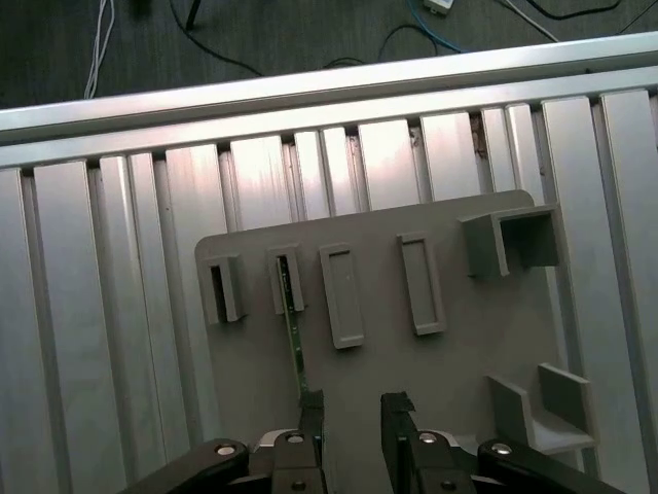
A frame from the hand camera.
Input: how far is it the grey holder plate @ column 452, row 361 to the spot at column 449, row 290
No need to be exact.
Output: 4 cm.
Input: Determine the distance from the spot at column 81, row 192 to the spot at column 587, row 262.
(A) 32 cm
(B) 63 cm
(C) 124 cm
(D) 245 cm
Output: (A) 32 cm
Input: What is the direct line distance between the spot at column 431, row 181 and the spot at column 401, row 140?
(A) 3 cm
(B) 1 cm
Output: (A) 3 cm
